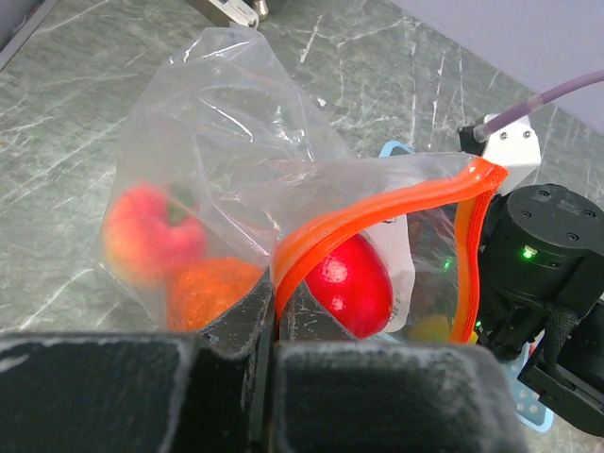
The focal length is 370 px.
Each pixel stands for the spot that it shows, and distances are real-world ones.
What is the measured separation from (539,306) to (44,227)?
0.410m

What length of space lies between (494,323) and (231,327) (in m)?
0.242

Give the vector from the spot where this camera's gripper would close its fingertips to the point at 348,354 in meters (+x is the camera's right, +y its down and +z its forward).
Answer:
(0.003, -0.007, -0.115)

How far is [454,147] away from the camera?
575 millimetres

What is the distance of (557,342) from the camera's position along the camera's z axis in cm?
23.4

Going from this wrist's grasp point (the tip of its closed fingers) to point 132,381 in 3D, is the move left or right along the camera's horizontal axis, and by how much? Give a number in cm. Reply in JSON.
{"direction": "left", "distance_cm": 1.8}

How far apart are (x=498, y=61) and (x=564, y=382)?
630 millimetres

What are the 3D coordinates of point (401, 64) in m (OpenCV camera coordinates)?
(0.161, -0.263, 0.587)

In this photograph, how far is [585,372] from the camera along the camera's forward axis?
0.756 feet

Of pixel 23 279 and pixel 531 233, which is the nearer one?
pixel 531 233

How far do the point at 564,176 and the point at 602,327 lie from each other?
20.66 inches

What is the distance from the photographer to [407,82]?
1.901 ft

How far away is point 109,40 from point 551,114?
0.758m

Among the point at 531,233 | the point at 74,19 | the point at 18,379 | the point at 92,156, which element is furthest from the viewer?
the point at 74,19

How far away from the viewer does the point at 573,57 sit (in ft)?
2.062

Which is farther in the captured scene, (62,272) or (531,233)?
(62,272)

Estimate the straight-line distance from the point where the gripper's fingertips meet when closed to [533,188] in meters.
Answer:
0.183

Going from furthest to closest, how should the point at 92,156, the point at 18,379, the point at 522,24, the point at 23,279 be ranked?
1. the point at 522,24
2. the point at 92,156
3. the point at 23,279
4. the point at 18,379

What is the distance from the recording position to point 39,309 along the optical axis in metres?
0.319

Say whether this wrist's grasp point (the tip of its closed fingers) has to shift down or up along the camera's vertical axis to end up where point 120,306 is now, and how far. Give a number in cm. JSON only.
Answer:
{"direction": "down", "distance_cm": 5.3}

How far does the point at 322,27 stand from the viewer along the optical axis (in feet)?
1.792

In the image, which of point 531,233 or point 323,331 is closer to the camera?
point 323,331

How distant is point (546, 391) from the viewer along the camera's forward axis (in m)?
0.240

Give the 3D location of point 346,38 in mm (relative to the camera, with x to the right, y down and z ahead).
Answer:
(70, -291, 559)

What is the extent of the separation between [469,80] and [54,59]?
61.6 cm

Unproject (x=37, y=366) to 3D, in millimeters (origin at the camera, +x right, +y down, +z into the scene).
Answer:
(-23, 12, 32)

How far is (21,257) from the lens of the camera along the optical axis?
1.069 feet
